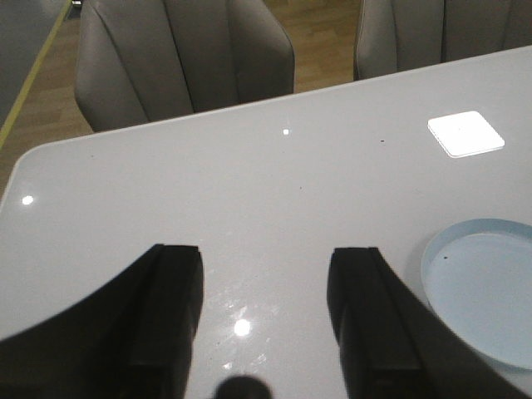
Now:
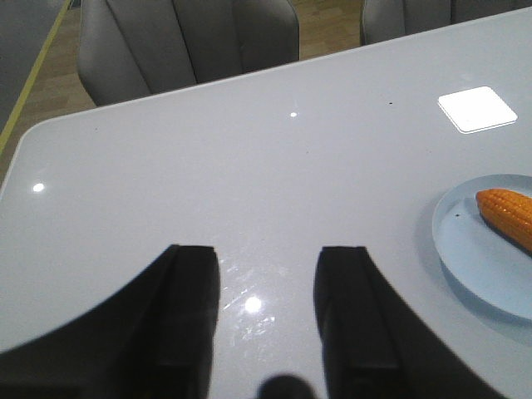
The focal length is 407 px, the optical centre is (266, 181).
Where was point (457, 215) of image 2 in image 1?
[445, 258]
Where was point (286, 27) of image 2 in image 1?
[281, 58]
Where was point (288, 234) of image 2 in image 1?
[281, 272]
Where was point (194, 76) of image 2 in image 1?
[190, 101]
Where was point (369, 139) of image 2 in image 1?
[361, 176]
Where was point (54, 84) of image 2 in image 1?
[48, 97]
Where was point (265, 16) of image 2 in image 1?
[262, 46]
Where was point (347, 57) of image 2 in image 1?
[340, 92]
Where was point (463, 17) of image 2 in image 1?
[453, 53]
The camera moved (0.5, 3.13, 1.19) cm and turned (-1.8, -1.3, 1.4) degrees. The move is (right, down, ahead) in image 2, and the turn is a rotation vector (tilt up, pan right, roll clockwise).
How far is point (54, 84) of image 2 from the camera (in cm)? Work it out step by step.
Same point in image 1: (48, 97)
Lens distortion: small
With the camera's turn undone = (48, 97) rotated by (1.8, 1.3, -1.4) degrees = (56, 90)
Disparity in y = 90 - 84 = 6 px, too small to triangulate
Estimated depth ≈ 252.3 cm
